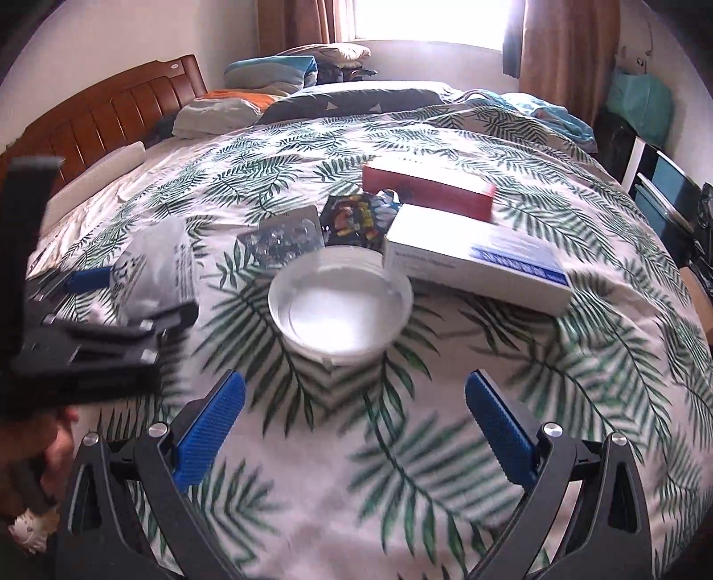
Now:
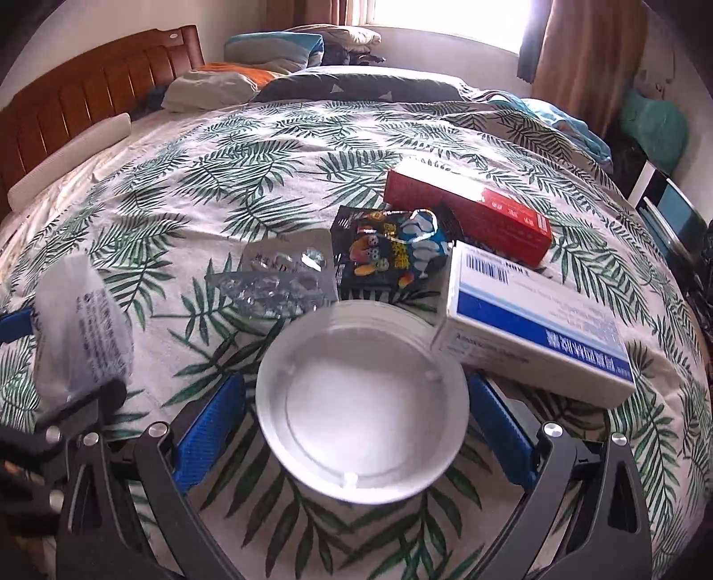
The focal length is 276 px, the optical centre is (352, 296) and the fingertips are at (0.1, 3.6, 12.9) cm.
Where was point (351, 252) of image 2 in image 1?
[335, 223]
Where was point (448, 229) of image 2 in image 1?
[406, 200]
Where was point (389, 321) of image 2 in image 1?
[358, 258]
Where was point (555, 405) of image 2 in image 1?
[499, 312]
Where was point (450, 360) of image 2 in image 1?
[398, 275]
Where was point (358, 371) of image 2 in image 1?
[340, 293]
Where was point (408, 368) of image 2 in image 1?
[375, 289]
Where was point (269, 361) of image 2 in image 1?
[277, 284]
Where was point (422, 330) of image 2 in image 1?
[378, 259]
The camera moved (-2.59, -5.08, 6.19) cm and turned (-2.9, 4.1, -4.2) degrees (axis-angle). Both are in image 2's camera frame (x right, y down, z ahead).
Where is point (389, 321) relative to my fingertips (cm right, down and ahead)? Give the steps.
Same point in image 1: (358, 258)
Lens distortion: small
Without the rotation = (358, 258) rotated by (2.9, -4.1, 4.2) degrees = (342, 243)
Shift in y = 243 − 321 = -78 px
Pixels from centre = 243 − 296 = -53 px
Depth = (focal length × move down − pixels from centre × move ahead) / shift = (276 × (-5.08) − (-53) × 6.19) / (-78) = (-1402.08 − (-328.07)) / (-78) = -1074.01 / (-78) = 13.8 cm
Right of the camera = (x − centre x) × depth / focal length = (389 − 352) × 13.8 / 276 = 1.9 cm
Down from the camera = (y − centre y) × depth / focal length = (321 − 296) × 13.8 / 276 = 1.2 cm
From the fingertips = (right, down, depth) − fingertips = (1.9, 1.2, 13.8) − (0.1, 3.6, 12.9) = (1.8, -2.4, 0.9) cm
If I closed now, would that point be between the fingertips? no
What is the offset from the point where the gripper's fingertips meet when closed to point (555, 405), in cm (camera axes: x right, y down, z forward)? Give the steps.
Same point in image 1: (499, 312)
Lens distortion: too large to triangulate
Estimated depth ≈ 11.2 cm
Right of the camera ≈ 11.2 cm
Down from the camera ≈ 6.0 cm
From the fingertips = (right, down, depth) − fingertips = (11.2, 6.0, 11.2) − (0.1, 3.6, 12.9) = (11.1, 2.4, -1.7) cm
If I closed now, would that point be between the fingertips? no
